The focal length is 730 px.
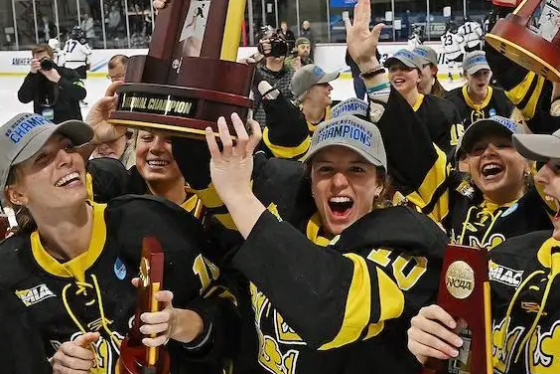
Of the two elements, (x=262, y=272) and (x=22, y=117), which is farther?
(x=22, y=117)

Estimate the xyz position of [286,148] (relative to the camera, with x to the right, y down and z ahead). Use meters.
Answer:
(0.04, -0.19, 3.60)

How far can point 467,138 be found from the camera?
2.76 meters

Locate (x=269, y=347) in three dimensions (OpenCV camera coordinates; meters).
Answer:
(-0.02, 0.42, 1.96)

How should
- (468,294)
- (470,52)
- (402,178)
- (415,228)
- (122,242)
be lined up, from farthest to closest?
(470,52), (402,178), (122,242), (415,228), (468,294)

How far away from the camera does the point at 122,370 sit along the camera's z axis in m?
1.71

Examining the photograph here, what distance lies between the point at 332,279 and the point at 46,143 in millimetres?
941

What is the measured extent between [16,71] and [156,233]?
22717mm

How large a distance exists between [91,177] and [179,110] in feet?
3.87

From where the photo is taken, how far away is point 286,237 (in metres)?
1.54

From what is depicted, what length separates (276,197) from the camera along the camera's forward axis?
7.62 ft

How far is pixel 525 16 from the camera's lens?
5.85 feet

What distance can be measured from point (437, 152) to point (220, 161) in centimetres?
151

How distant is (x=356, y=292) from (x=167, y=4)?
0.89m

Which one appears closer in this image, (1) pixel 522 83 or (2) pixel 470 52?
(1) pixel 522 83

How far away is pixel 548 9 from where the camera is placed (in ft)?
5.79

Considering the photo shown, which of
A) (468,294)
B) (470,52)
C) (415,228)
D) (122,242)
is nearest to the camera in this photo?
(468,294)

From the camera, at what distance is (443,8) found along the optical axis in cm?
1823

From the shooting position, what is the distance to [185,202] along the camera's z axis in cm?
257

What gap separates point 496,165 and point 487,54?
2.04ft

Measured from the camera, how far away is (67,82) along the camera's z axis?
7.27 m

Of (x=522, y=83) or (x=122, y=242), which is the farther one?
(x=522, y=83)

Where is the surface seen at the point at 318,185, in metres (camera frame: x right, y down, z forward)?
(0.11, -0.01, 1.99)
